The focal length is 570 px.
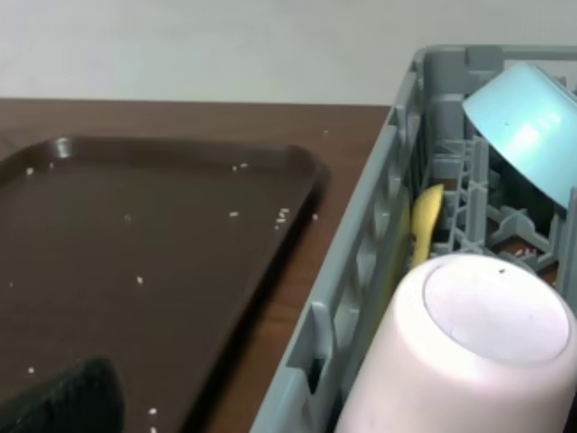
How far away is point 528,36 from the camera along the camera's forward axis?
20.78 inches

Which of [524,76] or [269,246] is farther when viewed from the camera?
[269,246]

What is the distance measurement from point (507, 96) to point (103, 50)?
19.84 inches

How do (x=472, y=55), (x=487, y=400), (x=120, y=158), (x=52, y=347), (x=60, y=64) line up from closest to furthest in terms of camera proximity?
(x=487, y=400) → (x=52, y=347) → (x=472, y=55) → (x=120, y=158) → (x=60, y=64)

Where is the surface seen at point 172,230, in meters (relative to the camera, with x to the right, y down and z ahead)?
(-0.085, 0.010, 0.456)

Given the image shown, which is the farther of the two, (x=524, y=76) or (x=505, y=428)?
(x=524, y=76)

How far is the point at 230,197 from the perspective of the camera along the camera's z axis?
48.9cm

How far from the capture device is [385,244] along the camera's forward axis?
0.298m

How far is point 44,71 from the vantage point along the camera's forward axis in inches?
28.62

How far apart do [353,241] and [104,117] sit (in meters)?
0.499

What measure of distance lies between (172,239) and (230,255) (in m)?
0.053

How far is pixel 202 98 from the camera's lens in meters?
0.681

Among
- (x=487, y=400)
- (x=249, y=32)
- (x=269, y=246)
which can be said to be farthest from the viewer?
(x=249, y=32)

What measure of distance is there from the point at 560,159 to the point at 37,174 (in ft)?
1.514

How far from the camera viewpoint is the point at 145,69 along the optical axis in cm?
68.3

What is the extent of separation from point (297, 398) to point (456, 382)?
5.9cm

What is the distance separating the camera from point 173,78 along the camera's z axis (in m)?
0.678

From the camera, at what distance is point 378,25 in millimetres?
571

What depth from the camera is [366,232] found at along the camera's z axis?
0.265 m

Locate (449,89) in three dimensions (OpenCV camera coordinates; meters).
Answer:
(0.136, -0.108, 0.466)

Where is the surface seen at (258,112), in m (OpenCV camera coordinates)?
(-0.030, -0.114, 0.639)

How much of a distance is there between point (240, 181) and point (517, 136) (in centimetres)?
26.1

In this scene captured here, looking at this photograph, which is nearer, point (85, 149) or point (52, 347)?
point (52, 347)
